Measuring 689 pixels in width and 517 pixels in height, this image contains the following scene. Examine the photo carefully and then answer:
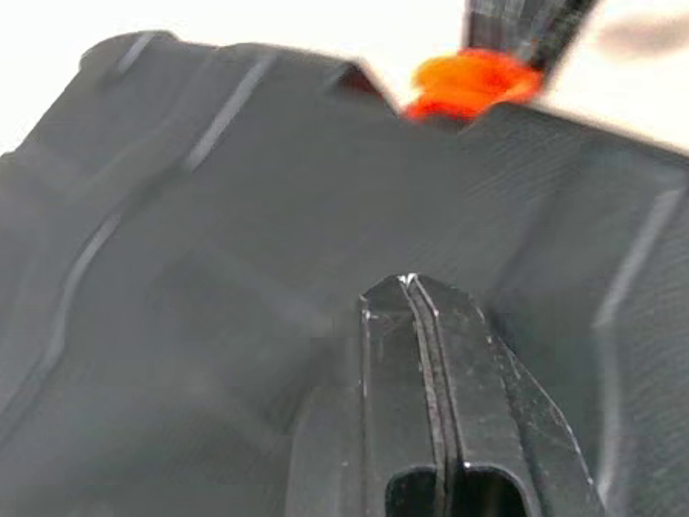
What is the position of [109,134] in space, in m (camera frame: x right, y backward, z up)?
(-0.063, -0.163, 0.033)

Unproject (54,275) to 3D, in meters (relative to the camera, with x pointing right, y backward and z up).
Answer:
(-0.069, -0.146, -0.004)

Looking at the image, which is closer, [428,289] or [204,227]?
[428,289]

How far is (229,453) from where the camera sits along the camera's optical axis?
0.322 ft

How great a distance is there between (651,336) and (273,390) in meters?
0.058

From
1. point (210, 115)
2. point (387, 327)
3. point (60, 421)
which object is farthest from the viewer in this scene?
point (210, 115)

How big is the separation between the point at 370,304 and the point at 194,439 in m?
0.045

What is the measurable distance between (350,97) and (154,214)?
0.170ft

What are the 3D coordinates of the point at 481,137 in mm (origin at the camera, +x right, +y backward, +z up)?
(26, -117, 23)

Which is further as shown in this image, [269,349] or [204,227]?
[204,227]

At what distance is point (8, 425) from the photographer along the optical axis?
0.131m

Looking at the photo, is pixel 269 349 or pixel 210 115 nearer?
pixel 269 349

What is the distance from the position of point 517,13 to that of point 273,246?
77 millimetres

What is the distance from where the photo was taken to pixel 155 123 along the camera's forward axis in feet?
0.516

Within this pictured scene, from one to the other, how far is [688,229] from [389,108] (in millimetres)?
65

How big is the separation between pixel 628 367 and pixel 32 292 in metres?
0.133

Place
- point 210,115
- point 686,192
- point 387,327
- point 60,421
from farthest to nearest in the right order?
point 210,115 > point 60,421 > point 686,192 > point 387,327

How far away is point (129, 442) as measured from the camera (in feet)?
0.364

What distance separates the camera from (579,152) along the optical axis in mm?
109

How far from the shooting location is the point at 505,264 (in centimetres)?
9.8

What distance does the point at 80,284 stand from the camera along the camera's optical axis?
0.139 m

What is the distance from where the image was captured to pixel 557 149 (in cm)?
11.1

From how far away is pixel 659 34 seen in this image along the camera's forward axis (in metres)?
0.157
